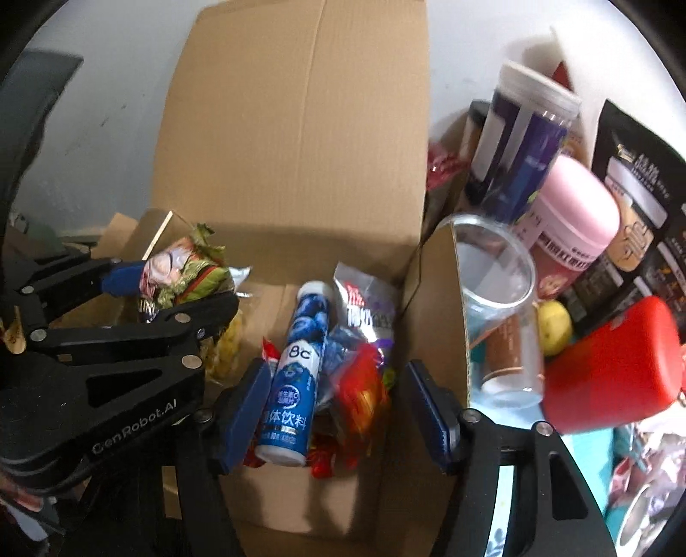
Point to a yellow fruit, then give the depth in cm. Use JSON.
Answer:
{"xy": [555, 326], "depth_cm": 19.6}

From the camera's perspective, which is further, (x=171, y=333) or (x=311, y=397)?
(x=311, y=397)

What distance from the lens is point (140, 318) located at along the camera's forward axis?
0.105 m

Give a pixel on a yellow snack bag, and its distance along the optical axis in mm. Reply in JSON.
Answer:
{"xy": [225, 347], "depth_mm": 203}

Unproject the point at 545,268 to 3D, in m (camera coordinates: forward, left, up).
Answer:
(0.193, -0.197, 0.022)

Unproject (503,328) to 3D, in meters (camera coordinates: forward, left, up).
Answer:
(0.191, -0.140, -0.031)

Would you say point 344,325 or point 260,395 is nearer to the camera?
point 260,395

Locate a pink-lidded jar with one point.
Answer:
[575, 219]

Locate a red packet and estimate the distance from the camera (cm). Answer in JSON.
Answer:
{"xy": [360, 394], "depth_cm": 14.3}

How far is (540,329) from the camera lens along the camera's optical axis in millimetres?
186

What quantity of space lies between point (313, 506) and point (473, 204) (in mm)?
271

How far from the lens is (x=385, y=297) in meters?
0.190

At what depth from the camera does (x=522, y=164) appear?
0.401 feet

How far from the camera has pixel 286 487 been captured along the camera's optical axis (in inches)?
6.61

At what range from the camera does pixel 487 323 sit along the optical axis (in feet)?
0.530

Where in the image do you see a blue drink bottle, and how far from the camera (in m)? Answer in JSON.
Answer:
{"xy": [296, 373], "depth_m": 0.148}

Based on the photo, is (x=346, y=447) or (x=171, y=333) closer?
(x=171, y=333)

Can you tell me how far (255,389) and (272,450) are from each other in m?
0.043

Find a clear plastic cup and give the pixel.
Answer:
(497, 309)

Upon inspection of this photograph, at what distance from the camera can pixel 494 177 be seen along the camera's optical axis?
5.68 inches

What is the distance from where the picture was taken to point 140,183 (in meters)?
0.346

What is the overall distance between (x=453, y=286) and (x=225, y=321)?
117mm

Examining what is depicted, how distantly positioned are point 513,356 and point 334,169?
19.5 centimetres
